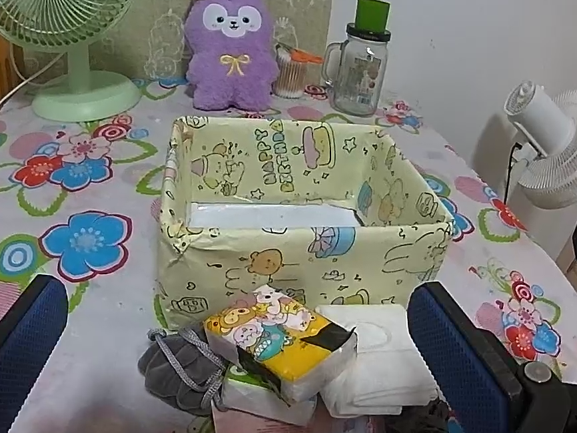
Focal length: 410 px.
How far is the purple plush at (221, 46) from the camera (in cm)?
62.7
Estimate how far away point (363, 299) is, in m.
0.270
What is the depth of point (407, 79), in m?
0.769
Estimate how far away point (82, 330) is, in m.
0.265
